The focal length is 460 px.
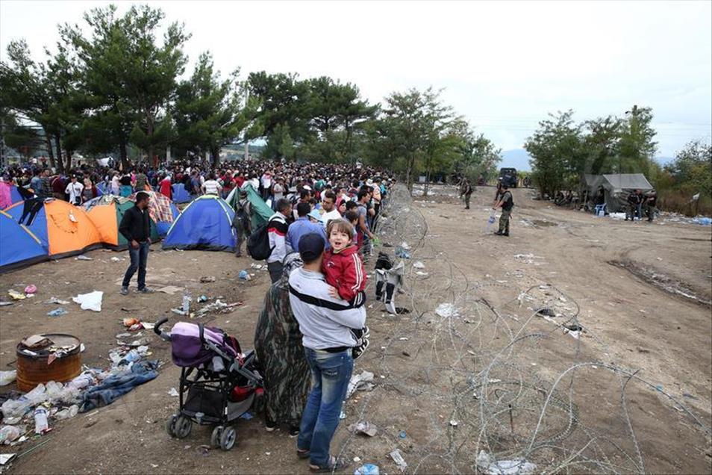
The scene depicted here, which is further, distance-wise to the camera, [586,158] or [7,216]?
[586,158]

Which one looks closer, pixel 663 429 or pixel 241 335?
pixel 663 429

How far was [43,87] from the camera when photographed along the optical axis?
78.3 ft

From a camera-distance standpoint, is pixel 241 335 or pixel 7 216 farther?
pixel 7 216

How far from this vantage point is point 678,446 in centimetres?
396

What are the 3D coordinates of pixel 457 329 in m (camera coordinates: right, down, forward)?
(1.32, 1.19, 5.88)

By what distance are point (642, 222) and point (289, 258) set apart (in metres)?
21.2

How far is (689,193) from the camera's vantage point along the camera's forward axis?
24.1 metres

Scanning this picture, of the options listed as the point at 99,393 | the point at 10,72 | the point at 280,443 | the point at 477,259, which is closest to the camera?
the point at 280,443

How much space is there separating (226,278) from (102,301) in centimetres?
217

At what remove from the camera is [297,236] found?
4.75m

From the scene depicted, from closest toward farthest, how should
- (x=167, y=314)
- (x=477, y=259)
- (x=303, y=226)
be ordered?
(x=303, y=226) → (x=167, y=314) → (x=477, y=259)

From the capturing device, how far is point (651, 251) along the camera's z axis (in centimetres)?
1323

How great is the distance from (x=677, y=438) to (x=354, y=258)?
3.68 m

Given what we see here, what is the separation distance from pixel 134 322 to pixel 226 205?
472 cm

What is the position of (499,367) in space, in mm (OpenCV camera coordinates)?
(1507, 1366, 4773)

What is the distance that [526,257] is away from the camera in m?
11.2

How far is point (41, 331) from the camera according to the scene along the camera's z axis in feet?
18.2

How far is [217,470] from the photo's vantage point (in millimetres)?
2924

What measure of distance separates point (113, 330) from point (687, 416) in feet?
21.5

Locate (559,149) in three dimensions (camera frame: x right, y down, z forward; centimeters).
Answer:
(1137, -490, 2544)

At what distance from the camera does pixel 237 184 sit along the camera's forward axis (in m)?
13.4

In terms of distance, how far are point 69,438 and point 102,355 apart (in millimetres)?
1889
